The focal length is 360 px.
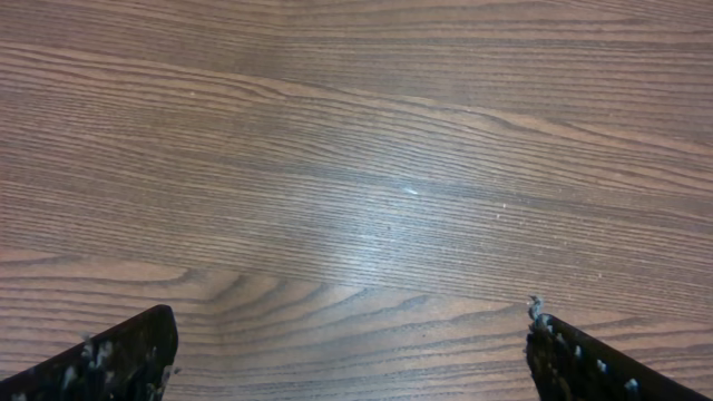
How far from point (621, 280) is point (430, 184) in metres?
0.180

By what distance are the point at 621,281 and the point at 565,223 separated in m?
0.066

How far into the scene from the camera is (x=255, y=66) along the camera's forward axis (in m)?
0.303

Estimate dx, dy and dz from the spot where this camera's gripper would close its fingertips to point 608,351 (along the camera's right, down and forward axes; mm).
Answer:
(51, -4, -24)

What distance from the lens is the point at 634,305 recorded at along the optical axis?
0.977 feet

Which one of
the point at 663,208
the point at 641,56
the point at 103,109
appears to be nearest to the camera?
the point at 103,109

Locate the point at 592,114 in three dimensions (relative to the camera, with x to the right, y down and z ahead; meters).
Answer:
(0.213, -0.080, 0.327)

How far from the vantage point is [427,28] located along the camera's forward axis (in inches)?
12.85

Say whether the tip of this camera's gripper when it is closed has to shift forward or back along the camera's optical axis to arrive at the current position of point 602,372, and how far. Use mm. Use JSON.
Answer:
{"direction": "back", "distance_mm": 26}

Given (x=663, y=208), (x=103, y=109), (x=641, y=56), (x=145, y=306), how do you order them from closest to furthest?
(x=145, y=306) < (x=103, y=109) < (x=663, y=208) < (x=641, y=56)

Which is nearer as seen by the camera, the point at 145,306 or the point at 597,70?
the point at 145,306

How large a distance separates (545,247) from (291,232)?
209 mm

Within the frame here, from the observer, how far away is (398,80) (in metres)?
0.314

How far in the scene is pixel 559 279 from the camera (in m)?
0.296

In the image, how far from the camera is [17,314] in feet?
0.827

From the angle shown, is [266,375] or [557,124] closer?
[266,375]

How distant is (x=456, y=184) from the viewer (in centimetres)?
30.2

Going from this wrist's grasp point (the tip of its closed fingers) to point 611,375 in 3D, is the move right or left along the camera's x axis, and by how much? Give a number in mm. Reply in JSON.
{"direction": "right", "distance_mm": 48}

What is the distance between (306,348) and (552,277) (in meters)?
0.204

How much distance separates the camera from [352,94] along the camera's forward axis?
0.307 m

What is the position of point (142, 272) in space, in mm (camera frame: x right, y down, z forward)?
(-159, 52, 265)

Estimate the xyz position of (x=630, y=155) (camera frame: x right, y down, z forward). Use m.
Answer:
(0.245, -0.042, 0.323)

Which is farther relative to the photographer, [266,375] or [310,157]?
[310,157]

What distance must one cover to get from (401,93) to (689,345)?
12.52 inches

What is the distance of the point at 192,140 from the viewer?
28.6 centimetres

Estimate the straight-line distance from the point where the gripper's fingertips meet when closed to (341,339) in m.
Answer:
0.189

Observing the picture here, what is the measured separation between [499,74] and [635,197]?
0.531 feet
